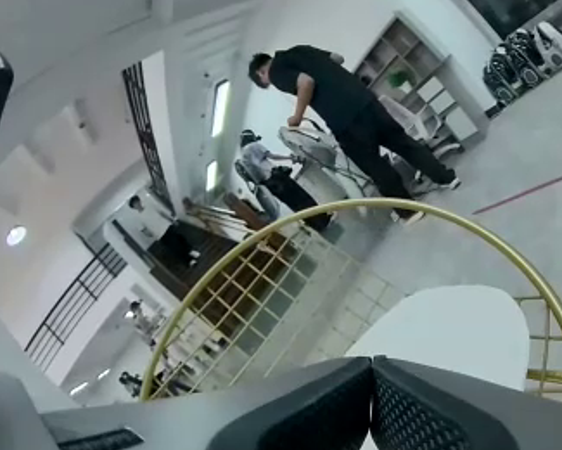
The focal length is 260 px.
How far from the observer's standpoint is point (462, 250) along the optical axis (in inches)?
37.68

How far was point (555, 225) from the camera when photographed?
547 mm

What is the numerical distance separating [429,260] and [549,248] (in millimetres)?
627

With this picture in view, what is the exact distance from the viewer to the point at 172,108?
2.850m

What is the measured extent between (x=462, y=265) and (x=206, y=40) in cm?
320.7

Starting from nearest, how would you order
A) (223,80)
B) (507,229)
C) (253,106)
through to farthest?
(507,229)
(223,80)
(253,106)

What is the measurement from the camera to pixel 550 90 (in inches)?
41.06

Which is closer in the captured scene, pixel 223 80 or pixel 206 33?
pixel 206 33

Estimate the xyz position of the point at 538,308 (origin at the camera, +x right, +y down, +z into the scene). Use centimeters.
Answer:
(65.3, 23.6, 44.7)

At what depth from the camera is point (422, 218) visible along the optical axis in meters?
1.527

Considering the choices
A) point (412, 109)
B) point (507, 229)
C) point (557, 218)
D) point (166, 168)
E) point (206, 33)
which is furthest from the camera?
point (166, 168)

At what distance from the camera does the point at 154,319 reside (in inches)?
181.90

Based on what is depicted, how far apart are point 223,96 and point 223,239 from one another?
2.333 meters

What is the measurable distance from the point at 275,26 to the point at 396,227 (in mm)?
2475

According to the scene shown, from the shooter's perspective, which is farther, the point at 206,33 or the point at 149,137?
the point at 149,137

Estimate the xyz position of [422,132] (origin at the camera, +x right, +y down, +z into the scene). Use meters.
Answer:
(1.007, -0.706, 1.672)

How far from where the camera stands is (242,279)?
3.565m

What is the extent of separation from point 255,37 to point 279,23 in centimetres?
44.5

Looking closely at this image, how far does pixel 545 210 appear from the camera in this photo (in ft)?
2.050

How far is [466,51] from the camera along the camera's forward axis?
1.677m

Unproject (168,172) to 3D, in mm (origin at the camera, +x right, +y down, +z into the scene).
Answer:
(-1840, -827, 4366)

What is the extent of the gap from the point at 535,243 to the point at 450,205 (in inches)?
29.81

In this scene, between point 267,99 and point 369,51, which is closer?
point 369,51
